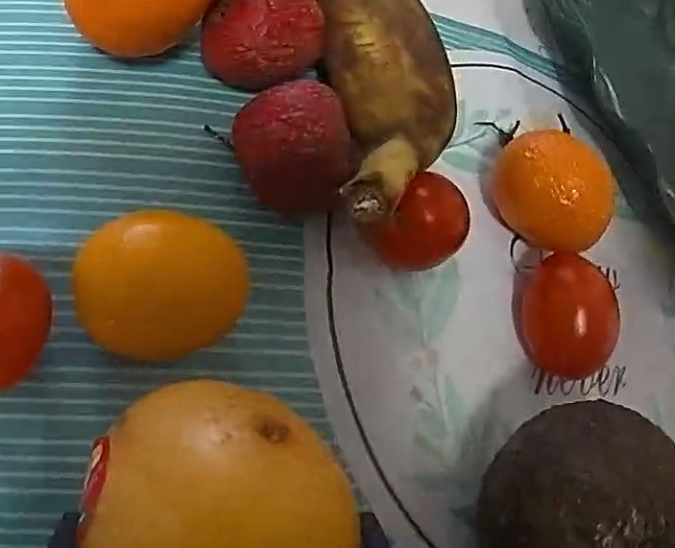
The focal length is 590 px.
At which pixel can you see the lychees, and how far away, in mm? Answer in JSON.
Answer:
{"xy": [262, 28], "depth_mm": 141}

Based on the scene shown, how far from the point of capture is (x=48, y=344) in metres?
0.121

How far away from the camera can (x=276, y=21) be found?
0.142 metres

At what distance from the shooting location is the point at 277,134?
0.436ft

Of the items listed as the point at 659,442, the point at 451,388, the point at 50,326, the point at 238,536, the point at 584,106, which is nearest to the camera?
the point at 238,536

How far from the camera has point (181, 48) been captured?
0.528ft

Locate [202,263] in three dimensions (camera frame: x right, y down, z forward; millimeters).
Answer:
(-27, -2, 116)

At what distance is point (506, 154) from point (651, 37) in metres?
0.101

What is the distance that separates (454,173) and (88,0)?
0.396ft

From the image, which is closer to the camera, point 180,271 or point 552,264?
point 180,271

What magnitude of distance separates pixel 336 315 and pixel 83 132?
0.269 feet

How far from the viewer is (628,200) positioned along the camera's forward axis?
0.235 m

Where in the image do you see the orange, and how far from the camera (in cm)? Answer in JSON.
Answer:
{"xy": [219, 522], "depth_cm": 8.2}

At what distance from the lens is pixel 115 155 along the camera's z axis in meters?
0.143

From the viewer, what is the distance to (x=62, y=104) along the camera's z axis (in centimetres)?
14.1

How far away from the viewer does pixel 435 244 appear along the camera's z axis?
15.3 centimetres

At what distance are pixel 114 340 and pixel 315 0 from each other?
10.5 centimetres

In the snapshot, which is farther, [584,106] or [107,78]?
[584,106]

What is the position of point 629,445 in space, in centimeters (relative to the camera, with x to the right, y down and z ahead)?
(7.3, 3.7, 12.8)
